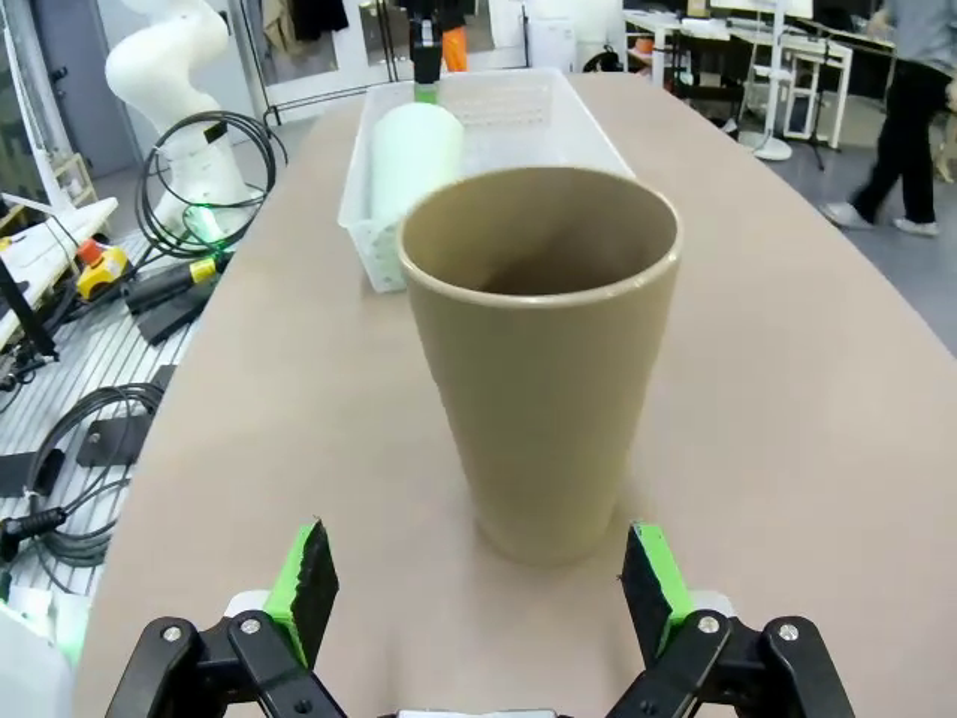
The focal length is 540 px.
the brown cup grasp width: 0.073 metres.
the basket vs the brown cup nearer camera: The brown cup.
